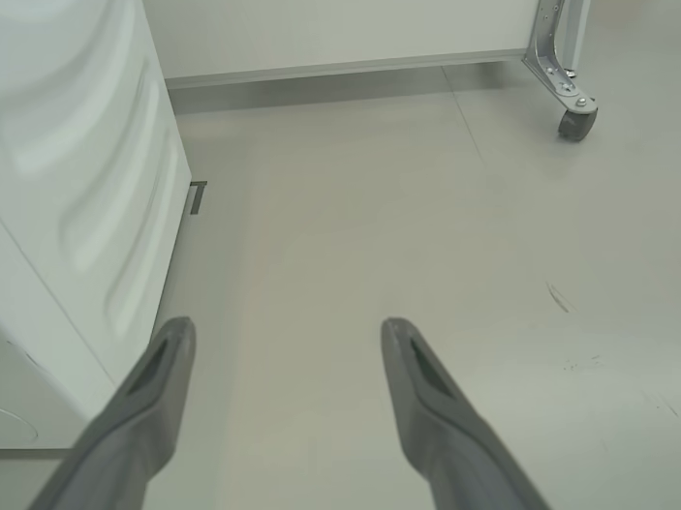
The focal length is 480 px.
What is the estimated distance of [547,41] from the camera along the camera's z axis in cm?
94.1

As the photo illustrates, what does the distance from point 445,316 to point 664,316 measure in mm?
228

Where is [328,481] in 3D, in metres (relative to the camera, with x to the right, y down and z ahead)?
(-0.011, 0.211, 0.424)

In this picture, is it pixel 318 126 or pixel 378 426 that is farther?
pixel 318 126

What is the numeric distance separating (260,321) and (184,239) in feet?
0.710

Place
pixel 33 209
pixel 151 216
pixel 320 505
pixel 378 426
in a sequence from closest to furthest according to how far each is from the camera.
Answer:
pixel 33 209
pixel 320 505
pixel 378 426
pixel 151 216

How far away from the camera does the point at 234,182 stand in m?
0.818

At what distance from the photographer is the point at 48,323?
1.040 feet

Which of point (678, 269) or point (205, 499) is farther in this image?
point (678, 269)

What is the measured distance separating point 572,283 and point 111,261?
51.7cm

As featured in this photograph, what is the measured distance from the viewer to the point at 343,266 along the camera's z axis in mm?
644

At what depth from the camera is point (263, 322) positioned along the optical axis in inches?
22.48

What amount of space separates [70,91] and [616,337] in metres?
0.579

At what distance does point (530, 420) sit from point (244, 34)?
769mm

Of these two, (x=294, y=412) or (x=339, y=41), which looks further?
(x=339, y=41)

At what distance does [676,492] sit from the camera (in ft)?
1.346

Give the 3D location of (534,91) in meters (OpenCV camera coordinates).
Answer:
(0.353, -0.300, 1.008)

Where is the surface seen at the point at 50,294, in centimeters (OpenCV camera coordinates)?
(-21.4, 2.7, 32.5)

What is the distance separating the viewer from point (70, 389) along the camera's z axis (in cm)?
33.2

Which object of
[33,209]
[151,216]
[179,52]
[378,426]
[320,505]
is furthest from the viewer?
[179,52]

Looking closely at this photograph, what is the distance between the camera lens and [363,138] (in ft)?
2.961

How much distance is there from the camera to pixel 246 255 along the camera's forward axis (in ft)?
2.192

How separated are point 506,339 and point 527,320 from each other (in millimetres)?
38
